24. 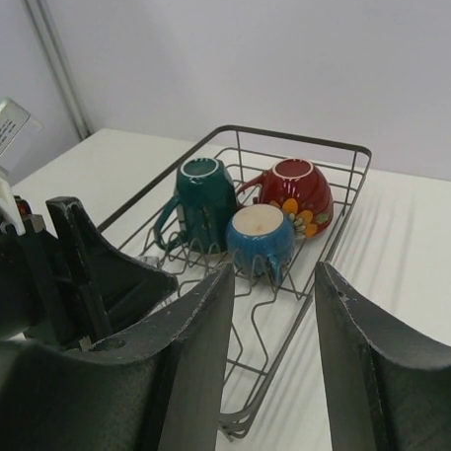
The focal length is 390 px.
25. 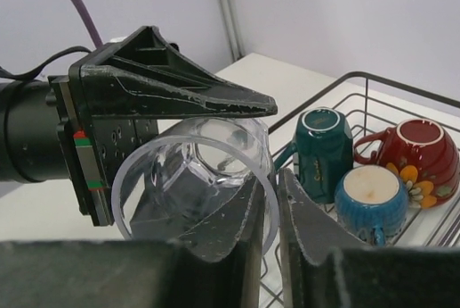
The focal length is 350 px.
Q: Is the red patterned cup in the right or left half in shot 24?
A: right
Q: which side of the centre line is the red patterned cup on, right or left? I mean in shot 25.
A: right
